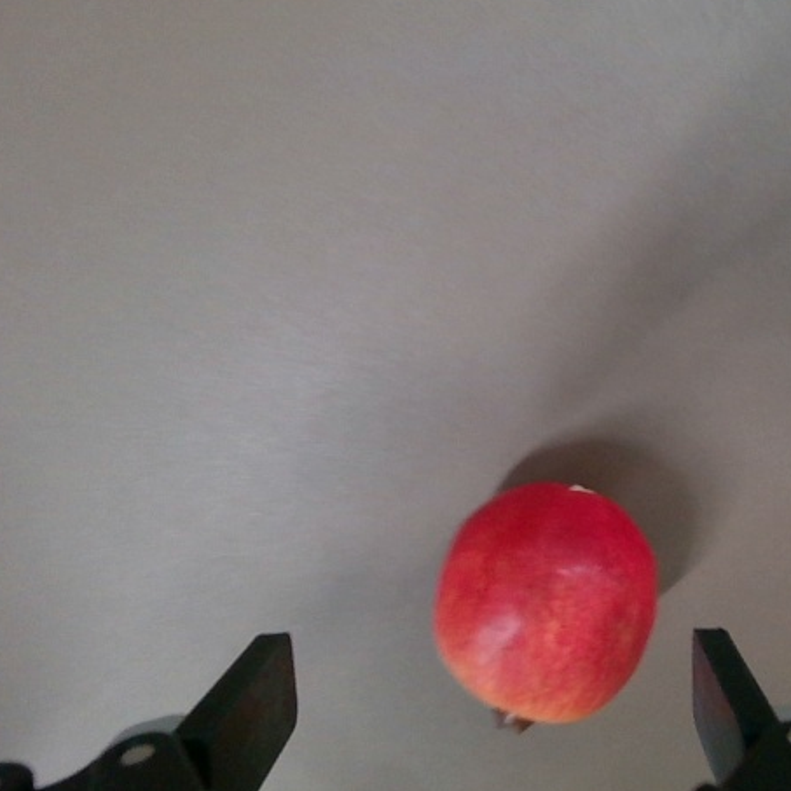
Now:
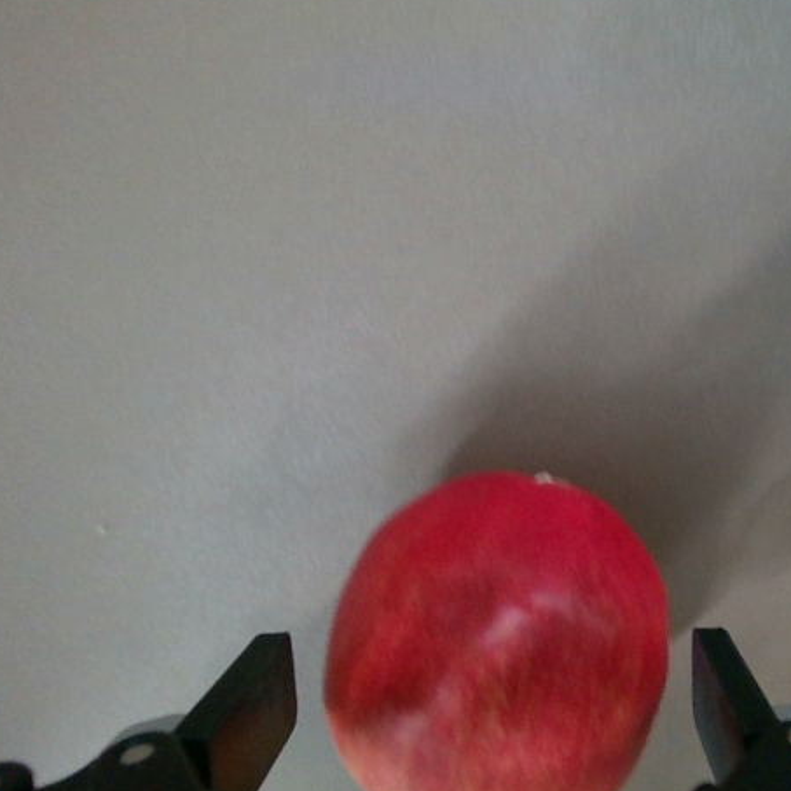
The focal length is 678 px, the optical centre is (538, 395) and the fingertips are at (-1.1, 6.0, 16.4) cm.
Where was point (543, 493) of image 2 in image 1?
[578, 499]
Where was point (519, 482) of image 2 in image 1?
[563, 491]
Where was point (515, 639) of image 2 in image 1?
[562, 593]
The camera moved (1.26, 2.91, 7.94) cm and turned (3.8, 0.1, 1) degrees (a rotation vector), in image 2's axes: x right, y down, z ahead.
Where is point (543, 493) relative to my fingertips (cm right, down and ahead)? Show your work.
In image 1: (578, 499)
Lens distortion: small
With the camera's turn undone = (578, 499) rotated by (-3.8, -0.1, -1) degrees = (580, 545)
Parallax in y = 545 - 493 = 52 px
Pixels from centre = 545 - 395 = 150 px
Depth = (focal length · move down - pixels from centre · move ahead) / parallax = (678 · 2.91 - 150 · 7.94) / 52 = (1972.98 - 1191) / 52 = 781.98 / 52 = 15.0 cm
Right of the camera = (x - centre x) · depth / focal length = (543 - 538) · 15.0 / 678 = 0.1 cm
Down from the camera = (y - centre y) · depth / focal length = (493 - 395) · 15.0 / 678 = 2.2 cm
From the fingertips = (right, down, depth) - fingertips = (0.1, 2.2, 15.0) - (-1.1, 6.0, 16.4) = (1.2, -3.8, -1.4) cm
Between the fingers? no
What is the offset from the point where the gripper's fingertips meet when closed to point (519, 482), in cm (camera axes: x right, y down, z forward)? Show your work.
In image 1: (563, 491)
Lens distortion: small
With the camera's turn undone = (563, 491) rotated by (-3.8, -0.1, -1) degrees = (564, 537)
Parallax in y = 537 - 482 = 55 px
Pixels from centre = 537 - 395 = 142 px
Depth = (focal length · move down - pixels from centre · move ahead) / parallax = (678 · 2.91 - 142 · 7.94) / 55 = (1972.98 - 1127.48) / 55 = 845.5 / 55 = 15.4 cm
Right of the camera = (x - centre x) · depth / focal length = (519 - 538) · 15.4 / 678 = -0.4 cm
Down from the camera = (y - centre y) · depth / focal length = (482 - 395) · 15.4 / 678 = 2.0 cm
From the fingertips = (right, down, depth) - fingertips = (-0.4, 2.0, 15.4) - (-1.1, 6.0, 16.4) = (0.7, -4.0, -1.0) cm
Between the fingers? no
